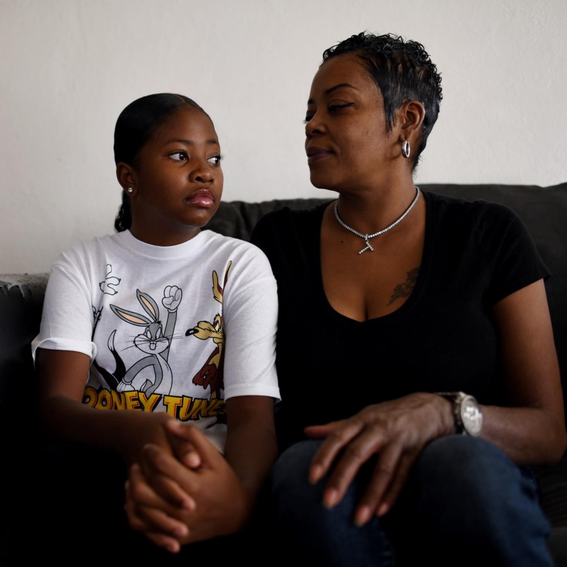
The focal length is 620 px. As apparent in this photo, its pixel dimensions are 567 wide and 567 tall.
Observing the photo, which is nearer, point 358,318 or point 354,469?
point 354,469

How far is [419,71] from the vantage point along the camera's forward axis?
4.05 ft

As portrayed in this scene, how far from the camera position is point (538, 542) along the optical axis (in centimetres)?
71

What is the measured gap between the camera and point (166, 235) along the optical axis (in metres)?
1.18

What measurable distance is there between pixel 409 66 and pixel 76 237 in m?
1.06

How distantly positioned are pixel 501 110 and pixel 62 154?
4.16ft

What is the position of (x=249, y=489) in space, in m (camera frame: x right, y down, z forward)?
(-0.05, 0.29, 0.88)

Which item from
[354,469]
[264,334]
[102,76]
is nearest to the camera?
[354,469]

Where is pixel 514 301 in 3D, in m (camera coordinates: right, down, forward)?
(0.41, 0.03, 1.09)

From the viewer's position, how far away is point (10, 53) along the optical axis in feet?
5.71

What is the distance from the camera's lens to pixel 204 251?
1.19 meters

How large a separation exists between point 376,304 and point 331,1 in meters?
1.06

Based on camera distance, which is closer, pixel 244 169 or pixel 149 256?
pixel 149 256

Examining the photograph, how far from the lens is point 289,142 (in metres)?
1.78

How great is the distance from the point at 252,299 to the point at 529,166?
1098mm

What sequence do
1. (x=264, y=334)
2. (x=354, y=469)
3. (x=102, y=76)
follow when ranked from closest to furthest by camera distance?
(x=354, y=469) → (x=264, y=334) → (x=102, y=76)

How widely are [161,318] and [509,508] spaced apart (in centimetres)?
66

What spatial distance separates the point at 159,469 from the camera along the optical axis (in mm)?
770

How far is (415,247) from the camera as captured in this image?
118 centimetres

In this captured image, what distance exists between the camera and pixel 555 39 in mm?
1765

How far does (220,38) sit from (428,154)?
68 cm

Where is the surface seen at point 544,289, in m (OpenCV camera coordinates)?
(0.51, 0.01, 1.22)

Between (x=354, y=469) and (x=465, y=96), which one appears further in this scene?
(x=465, y=96)
